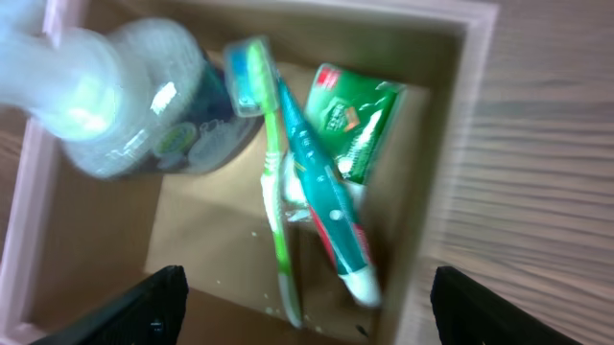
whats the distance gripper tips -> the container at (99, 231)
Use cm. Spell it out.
sixteen centimetres
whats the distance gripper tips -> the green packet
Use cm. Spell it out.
twelve centimetres
